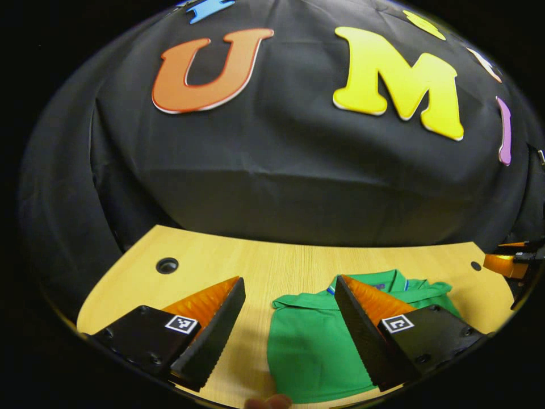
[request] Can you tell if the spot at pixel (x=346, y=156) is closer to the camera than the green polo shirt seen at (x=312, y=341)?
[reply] no
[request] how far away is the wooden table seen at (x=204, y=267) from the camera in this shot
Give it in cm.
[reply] around 32.8 cm
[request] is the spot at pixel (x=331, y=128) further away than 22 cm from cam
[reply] yes
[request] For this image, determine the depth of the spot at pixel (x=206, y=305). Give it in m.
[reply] around 0.094 m
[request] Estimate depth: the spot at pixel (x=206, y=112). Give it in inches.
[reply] around 12.4 in
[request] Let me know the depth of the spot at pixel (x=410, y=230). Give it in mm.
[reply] around 365 mm
